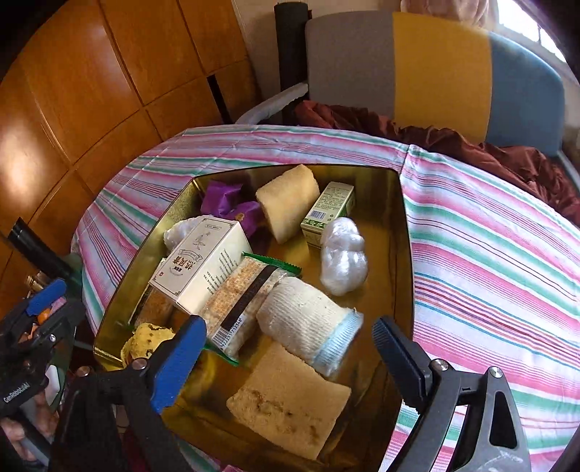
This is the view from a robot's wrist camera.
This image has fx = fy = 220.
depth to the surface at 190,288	17 centimeters
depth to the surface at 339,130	40 centimeters
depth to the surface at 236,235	21 centimeters
